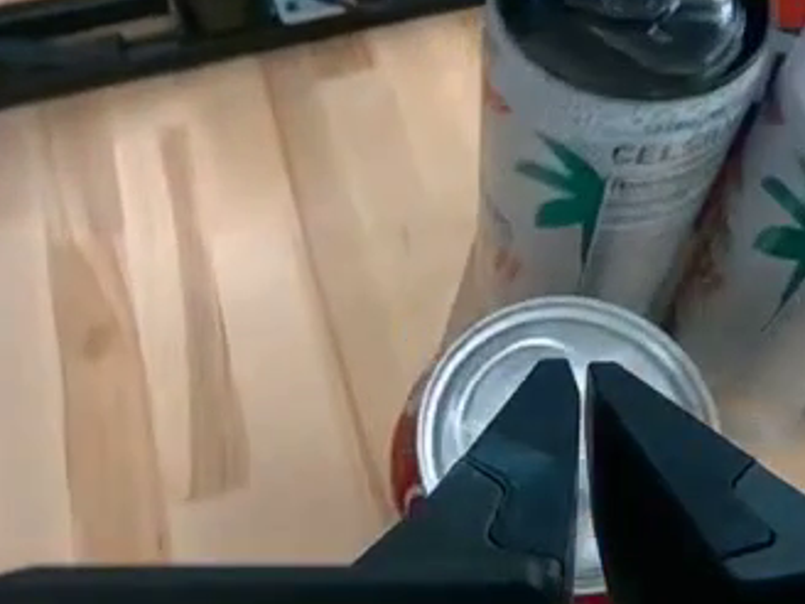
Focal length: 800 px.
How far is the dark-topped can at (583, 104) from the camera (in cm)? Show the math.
Actual size ≈ 5.1 cm
Edge pixels: (482, 99), (745, 112)
Size in pixels = √((745 - 482)² + (112 - 99)²) = 263 px
Distance = focal length · actual size / size in pixels = 800 · 5.1 / 263 = 15.5 cm
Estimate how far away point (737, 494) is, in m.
0.069
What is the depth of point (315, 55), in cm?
53.4
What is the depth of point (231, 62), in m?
0.527
